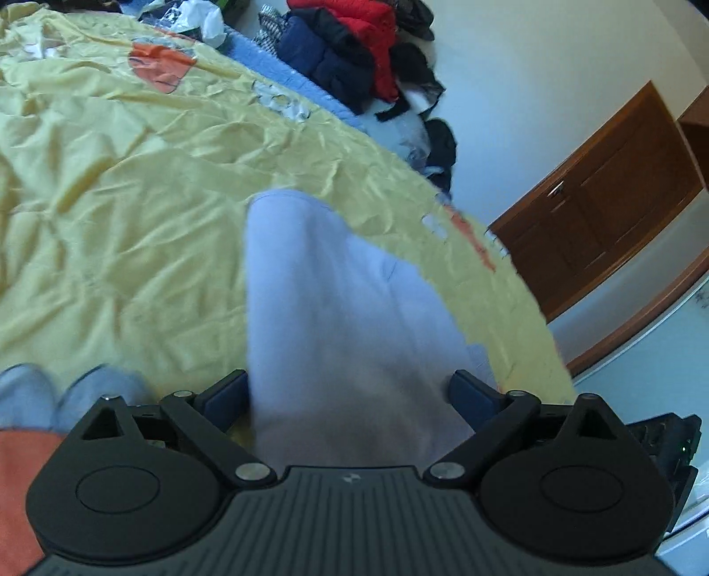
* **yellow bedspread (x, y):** (x=133, y=200)
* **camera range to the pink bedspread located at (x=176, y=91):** Not in the image
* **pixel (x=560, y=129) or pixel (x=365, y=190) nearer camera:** Pixel (x=365, y=190)
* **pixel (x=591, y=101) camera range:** 135.5 cm
